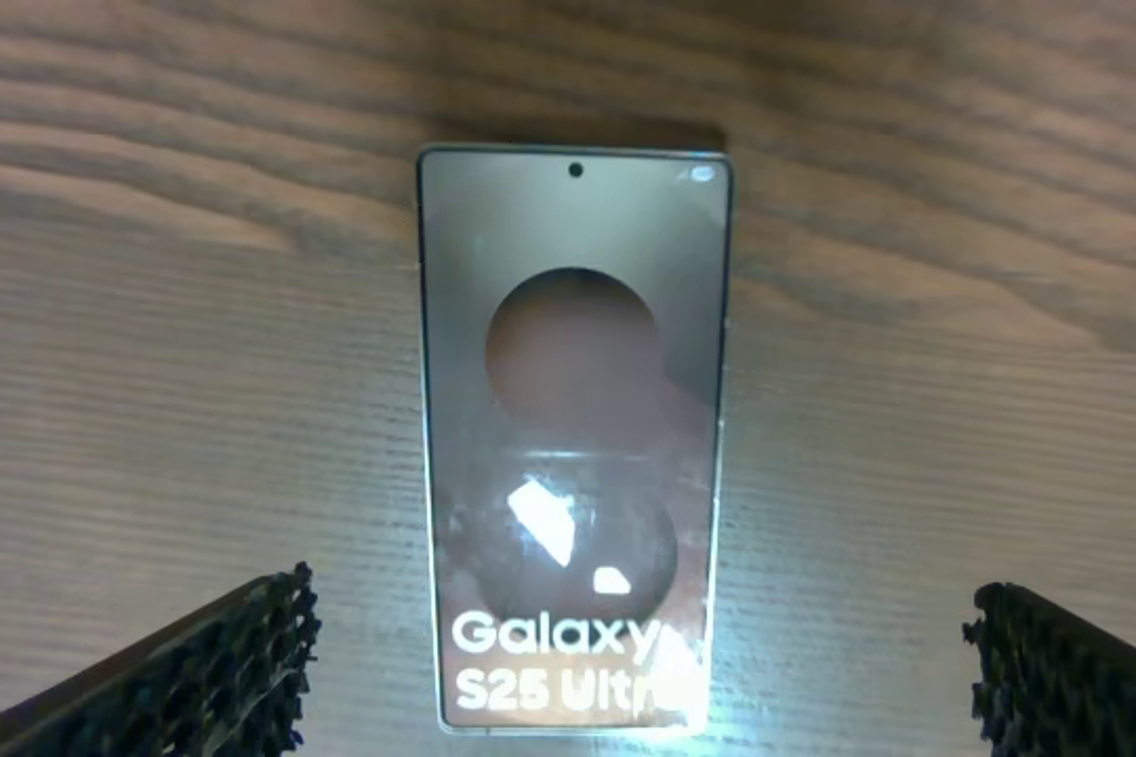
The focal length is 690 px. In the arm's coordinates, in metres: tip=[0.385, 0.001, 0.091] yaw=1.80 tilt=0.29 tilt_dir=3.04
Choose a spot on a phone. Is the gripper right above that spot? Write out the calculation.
Phone: at (573, 232)
Where the gripper would land: (624, 449)
Error right in the image ≈ -0.013 m
Error up in the image ≈ 0.056 m
Image right, in the arm's axes = (cos(yaw), sin(yaw)) = (cos(1.80), sin(1.80)) = (-0.227, 0.974)
Image up, in the arm's axes = (-sin(yaw), cos(yaw)) = (-0.974, -0.227)
Move = error right × image right + error up × image up = -0.013 × (-0.227, 0.974) + 0.056 × (-0.974, -0.227) = (-0.052, -0.025) m
Target = tip + move = (0.385, 0.001) + (-0.052, -0.025) = (0.333, -0.024) m
Length of the move = √((-0.052)² + (-0.025)²) = 0.058 m
Lined up (within 0.02 m)? 0.058 ≥ 0.02, so no
